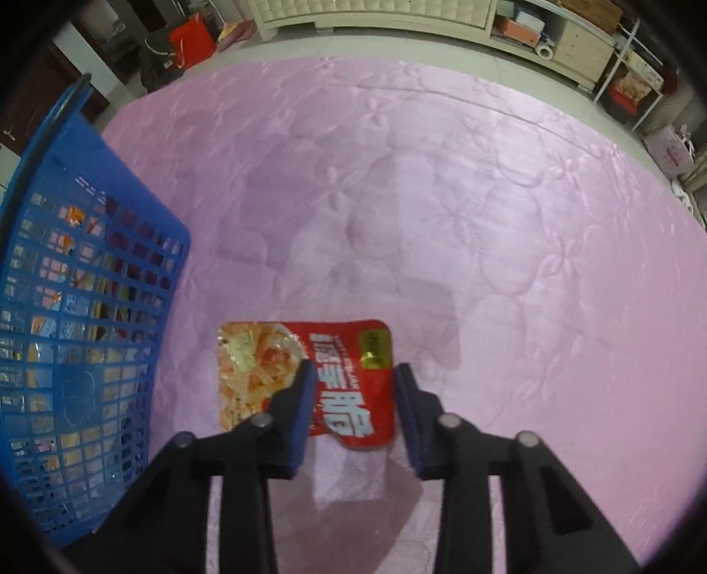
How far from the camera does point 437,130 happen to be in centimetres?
13.5

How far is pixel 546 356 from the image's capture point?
0.347ft

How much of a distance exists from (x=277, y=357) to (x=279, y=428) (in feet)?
0.143

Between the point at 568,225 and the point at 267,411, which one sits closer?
the point at 267,411

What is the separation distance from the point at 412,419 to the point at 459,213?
9.8 cm

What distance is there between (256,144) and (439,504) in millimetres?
228

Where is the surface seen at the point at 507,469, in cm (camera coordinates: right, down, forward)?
(4.7, 5.2, 6.0)

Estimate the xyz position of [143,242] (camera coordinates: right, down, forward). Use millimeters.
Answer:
(-104, -28, 101)

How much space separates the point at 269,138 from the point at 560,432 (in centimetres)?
24.1

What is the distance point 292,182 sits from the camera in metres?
0.136

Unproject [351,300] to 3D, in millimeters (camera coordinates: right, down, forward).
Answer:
(-2, 0, 120)

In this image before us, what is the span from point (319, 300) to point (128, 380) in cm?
11.8

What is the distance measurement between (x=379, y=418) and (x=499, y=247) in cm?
9.8

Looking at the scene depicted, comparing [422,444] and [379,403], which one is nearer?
[422,444]

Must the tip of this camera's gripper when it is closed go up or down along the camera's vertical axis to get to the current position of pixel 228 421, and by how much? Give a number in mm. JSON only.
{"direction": "down", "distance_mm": 23}

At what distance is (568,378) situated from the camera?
10.2 cm

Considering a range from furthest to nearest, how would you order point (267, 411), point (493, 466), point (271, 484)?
point (271, 484) → point (267, 411) → point (493, 466)

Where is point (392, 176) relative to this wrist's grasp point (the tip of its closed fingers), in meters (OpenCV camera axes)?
(0.019, -0.101, 0.001)

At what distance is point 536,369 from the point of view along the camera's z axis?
105mm

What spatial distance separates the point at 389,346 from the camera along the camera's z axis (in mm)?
113

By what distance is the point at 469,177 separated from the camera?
0.127m

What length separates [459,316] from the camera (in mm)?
114

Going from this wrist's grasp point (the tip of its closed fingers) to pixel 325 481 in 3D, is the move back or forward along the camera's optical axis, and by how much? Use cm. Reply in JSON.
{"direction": "back", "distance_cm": 2.5}

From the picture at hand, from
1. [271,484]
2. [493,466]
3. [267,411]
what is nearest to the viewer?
[493,466]

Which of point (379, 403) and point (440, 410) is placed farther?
point (379, 403)

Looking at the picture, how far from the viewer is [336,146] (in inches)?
5.44

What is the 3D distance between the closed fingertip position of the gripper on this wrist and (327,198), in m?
0.089
